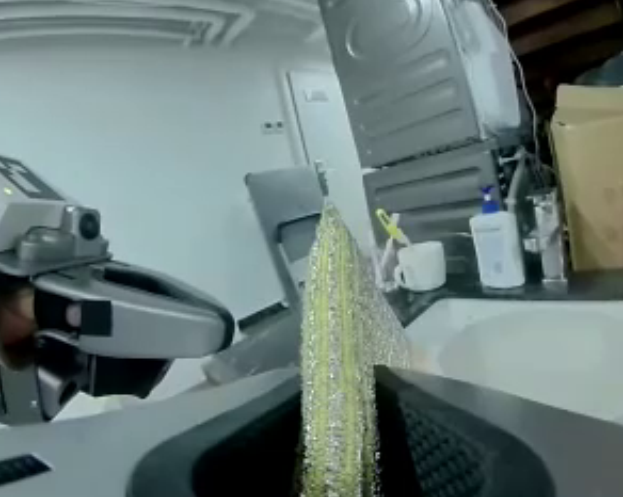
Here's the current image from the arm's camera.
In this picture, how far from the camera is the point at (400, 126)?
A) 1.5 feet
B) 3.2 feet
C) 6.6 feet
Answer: B
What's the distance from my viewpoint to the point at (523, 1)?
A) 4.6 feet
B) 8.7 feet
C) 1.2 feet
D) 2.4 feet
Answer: A
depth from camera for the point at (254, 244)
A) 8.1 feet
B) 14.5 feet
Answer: A
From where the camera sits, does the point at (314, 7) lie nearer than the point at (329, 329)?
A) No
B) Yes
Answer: A
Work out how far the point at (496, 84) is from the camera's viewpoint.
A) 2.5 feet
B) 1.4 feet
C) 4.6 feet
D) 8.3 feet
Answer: A
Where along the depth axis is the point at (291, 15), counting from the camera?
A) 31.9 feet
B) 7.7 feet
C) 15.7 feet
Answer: B
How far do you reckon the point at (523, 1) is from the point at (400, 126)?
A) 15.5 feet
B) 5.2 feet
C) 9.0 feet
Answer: B
